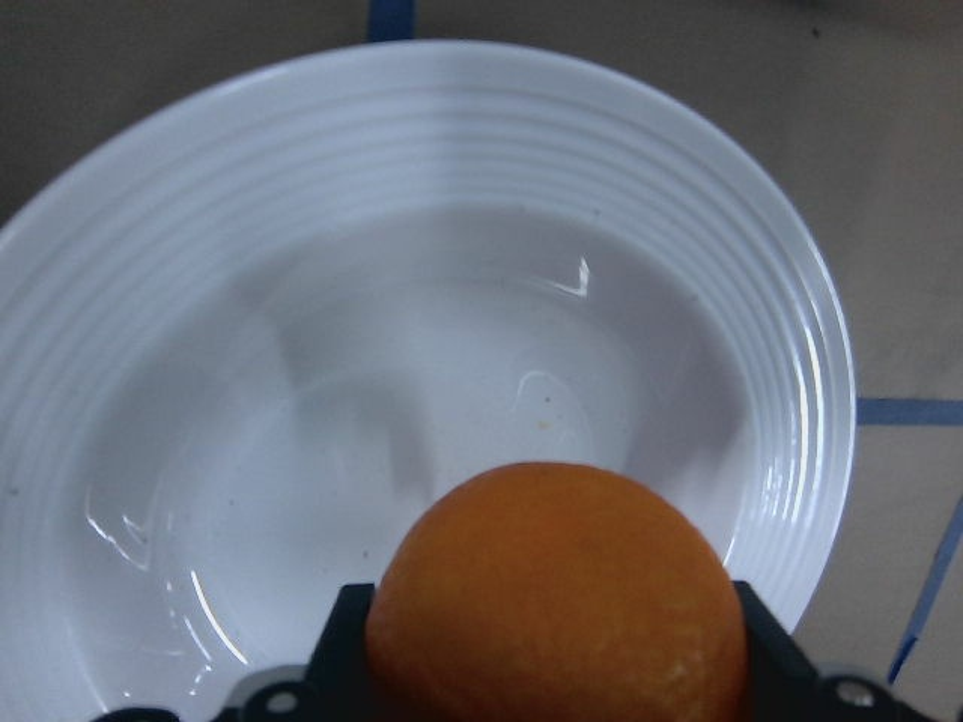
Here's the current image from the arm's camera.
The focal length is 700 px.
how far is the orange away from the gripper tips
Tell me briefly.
About 44 mm.

